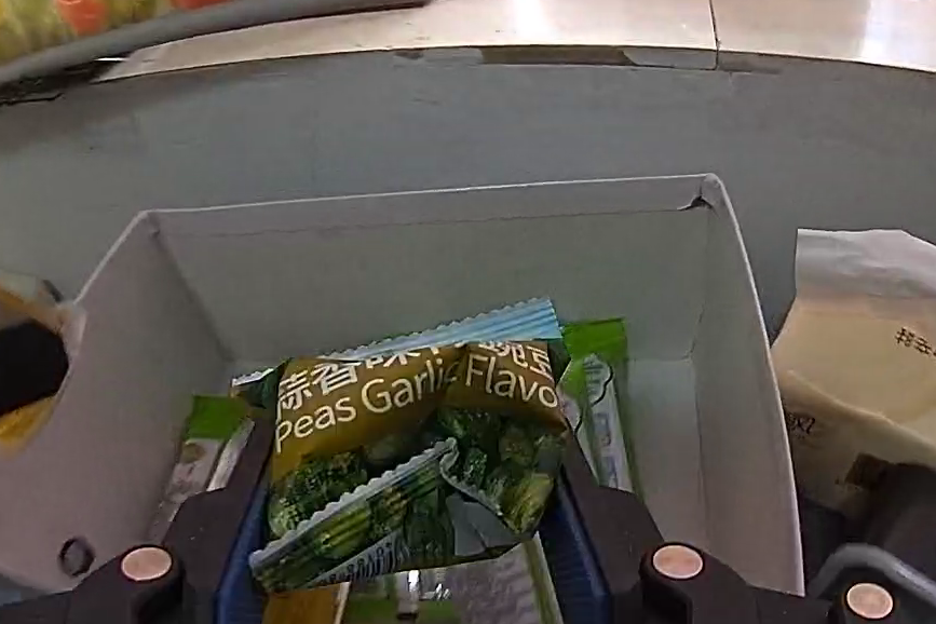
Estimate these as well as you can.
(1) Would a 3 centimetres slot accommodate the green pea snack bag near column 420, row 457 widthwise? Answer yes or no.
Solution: No
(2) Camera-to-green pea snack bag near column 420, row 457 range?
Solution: About 9.9 centimetres
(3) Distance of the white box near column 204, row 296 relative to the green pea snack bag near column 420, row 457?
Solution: About 29.6 centimetres
